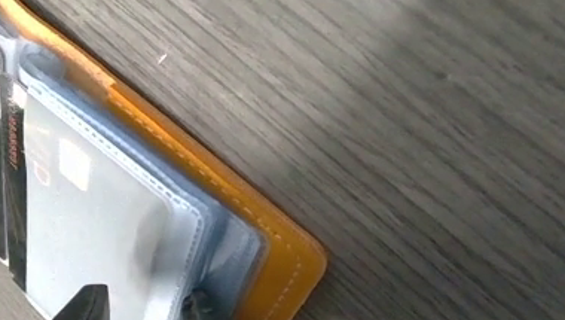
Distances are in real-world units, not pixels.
direct distance point (434, 262)–point (302, 174) = 1 inch
camera-to-point (30, 37) distance = 6 inches
true distance point (30, 37) to point (353, 96) = 3 inches
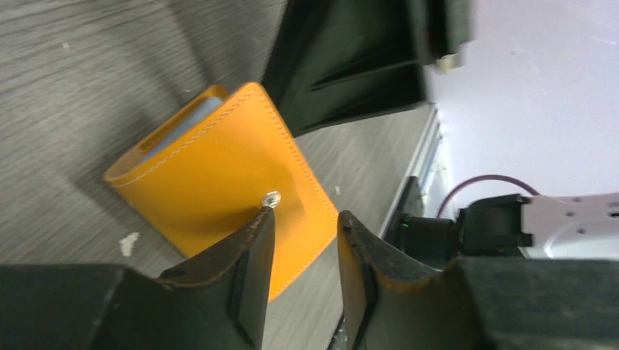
direct distance point (317, 137)–point (223, 21) = 4 inches
camera-to-point (317, 137) distance = 10 inches
true distance point (294, 306) to point (16, 188) = 7 inches
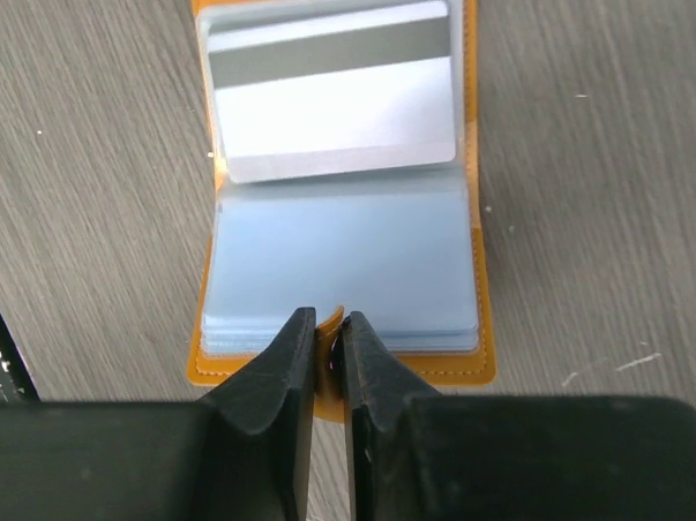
direct distance point (161, 130)–point (675, 156) = 8 inches
camera-to-point (125, 111) distance = 8 inches
true distance point (35, 202) to point (107, 384) = 4 inches
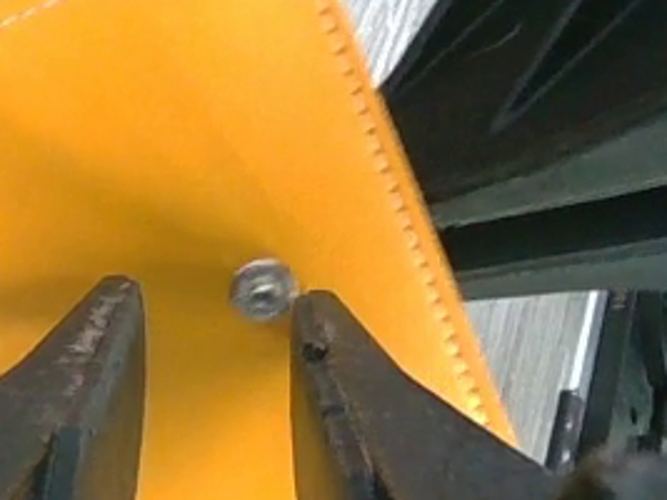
direct distance point (553, 378)–point (6, 181) = 10 inches
camera-to-point (6, 181) distance = 5 inches
true distance point (413, 281) to point (345, 81) = 1 inch
